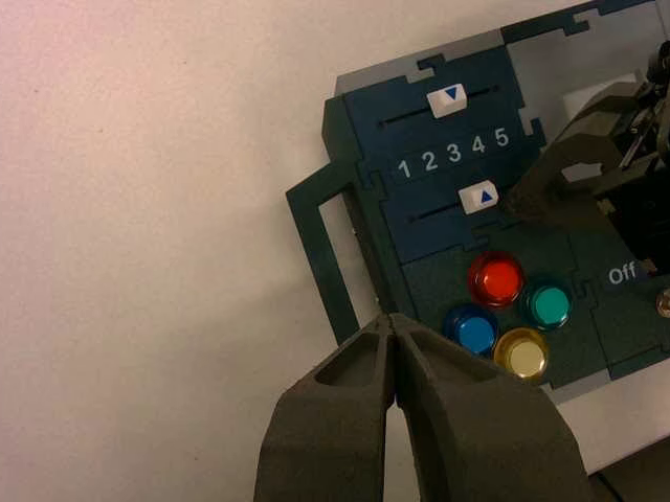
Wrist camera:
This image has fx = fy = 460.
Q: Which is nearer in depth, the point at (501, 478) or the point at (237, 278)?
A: The point at (501, 478)
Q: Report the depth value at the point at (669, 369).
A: ~35.2cm
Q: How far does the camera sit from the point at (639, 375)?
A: ~35.1cm
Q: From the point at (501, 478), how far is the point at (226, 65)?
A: ~33.0cm
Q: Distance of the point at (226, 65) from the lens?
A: ~33.1cm
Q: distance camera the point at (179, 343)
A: ~33.3cm
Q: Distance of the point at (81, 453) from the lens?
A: ~33.1cm
